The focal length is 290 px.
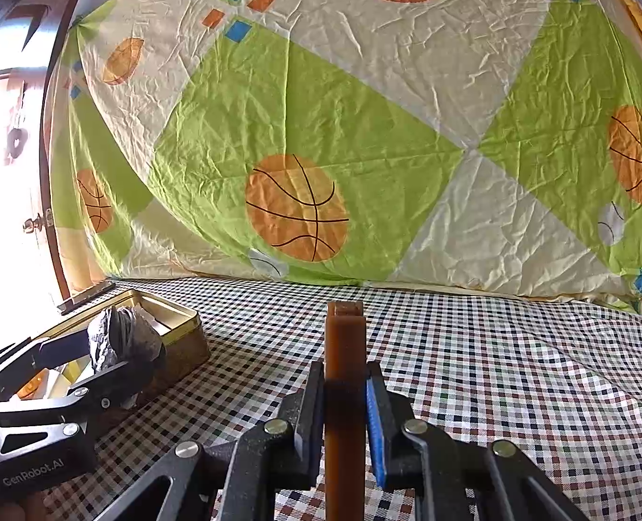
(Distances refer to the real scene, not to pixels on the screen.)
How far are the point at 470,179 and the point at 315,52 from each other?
0.273 metres

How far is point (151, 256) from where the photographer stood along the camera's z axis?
536 mm

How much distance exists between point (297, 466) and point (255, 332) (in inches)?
11.36

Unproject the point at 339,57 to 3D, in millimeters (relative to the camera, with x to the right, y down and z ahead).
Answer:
(19, -280, 328)

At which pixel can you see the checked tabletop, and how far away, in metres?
[528, 371], 0.217 metres

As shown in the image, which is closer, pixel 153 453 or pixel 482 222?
pixel 153 453

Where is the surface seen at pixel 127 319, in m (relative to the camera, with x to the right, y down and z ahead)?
(-0.109, 0.029, 0.135)

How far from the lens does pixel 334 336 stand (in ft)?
0.355

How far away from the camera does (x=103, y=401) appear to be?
0.094 meters

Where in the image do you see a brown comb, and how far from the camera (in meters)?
[346, 333], 0.108 meters

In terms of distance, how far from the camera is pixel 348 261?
1.358ft

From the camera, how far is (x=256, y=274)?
19.31 inches

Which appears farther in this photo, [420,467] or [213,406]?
[213,406]

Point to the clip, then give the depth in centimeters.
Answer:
(120,333), 12.8 centimeters

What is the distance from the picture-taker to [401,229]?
0.376 meters

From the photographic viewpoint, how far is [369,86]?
0.331 meters

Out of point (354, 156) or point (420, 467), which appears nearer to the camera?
point (420, 467)

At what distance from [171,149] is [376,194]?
35.2 centimetres

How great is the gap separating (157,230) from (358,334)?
0.539 metres

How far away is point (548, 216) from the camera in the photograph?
30.6cm

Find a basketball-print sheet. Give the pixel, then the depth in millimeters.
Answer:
[339, 134], 361 millimeters
